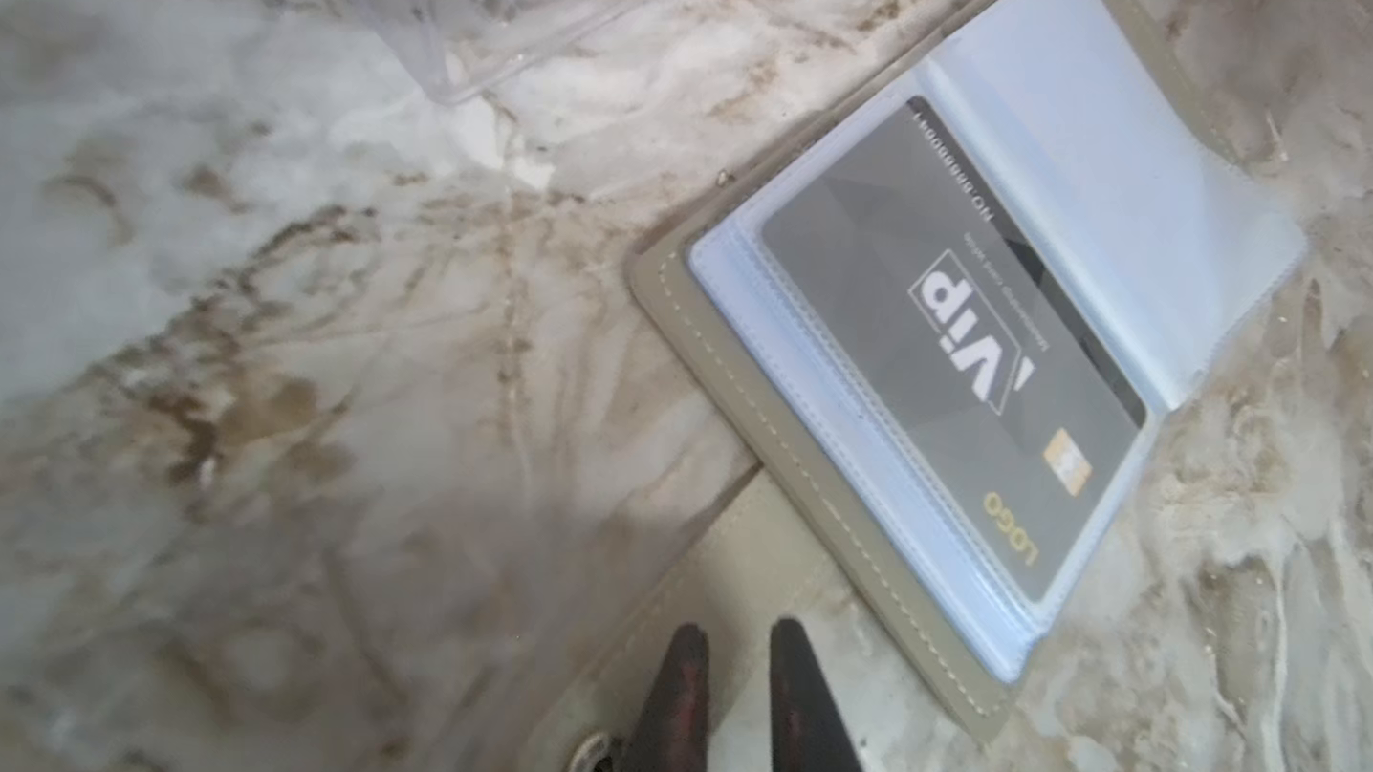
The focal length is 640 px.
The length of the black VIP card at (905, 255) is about 8.7 centimetres.
